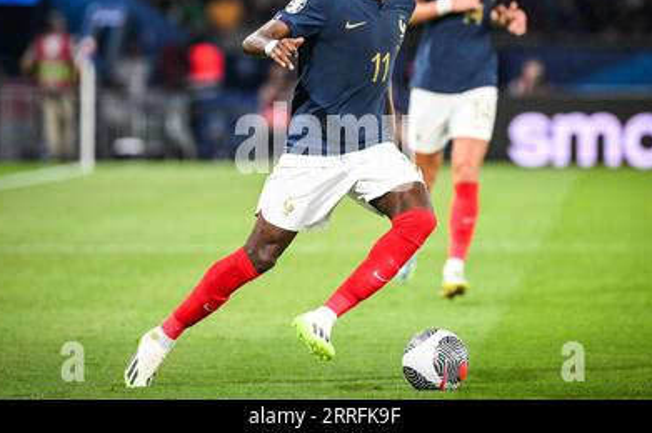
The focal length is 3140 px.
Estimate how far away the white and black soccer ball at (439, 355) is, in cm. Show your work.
Opposite edges: (401, 359), (468, 359)
True size ≈ 32.5 cm
Apparent size = 468 - 401 = 67 px
Distance = focal length · true size / apparent size = 3140 · 32.5 / 67 = 1523.1 cm
